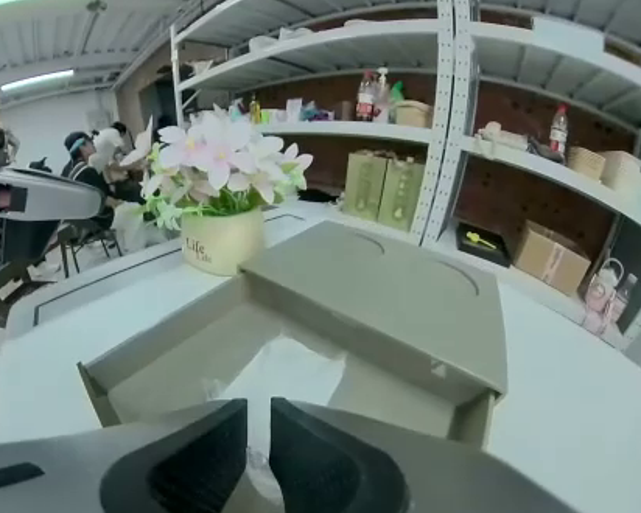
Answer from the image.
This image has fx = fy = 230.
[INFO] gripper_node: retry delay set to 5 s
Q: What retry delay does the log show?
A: The log shows a retry delay of 5 s.
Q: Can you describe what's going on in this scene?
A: A gripper with dark fingertips is positioned over a greyish container on a white table, with some white, plastic-looking material inside. A pot of pale pink and white flowers stands nearby, and white metal shelves behind it hold bottles, boxes and baskets. In the background on the left, a few people are gathered in a room with a bright ceiling light.
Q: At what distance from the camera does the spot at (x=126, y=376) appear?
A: 126mm
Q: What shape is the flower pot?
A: The flower pot is round, roughly like a cylinder.
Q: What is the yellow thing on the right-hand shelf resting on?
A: It is resting on a flat black item that looks like a tray or box.
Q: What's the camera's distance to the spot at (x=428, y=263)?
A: 270mm
